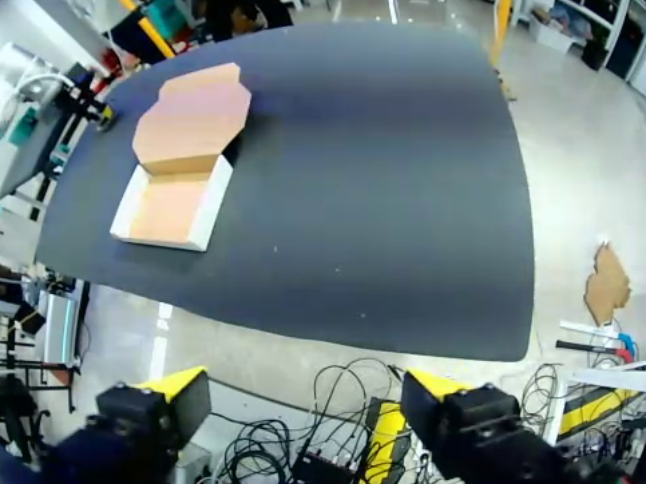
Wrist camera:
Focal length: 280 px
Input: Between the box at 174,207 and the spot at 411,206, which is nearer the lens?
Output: The spot at 411,206
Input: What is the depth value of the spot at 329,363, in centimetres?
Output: Approx. 98.7 centimetres
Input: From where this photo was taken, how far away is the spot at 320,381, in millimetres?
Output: Approx. 968 millimetres
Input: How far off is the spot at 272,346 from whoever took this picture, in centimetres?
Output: Approx. 104.8 centimetres
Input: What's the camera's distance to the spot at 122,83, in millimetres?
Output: Approx. 703 millimetres
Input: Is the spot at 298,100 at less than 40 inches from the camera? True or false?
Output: True
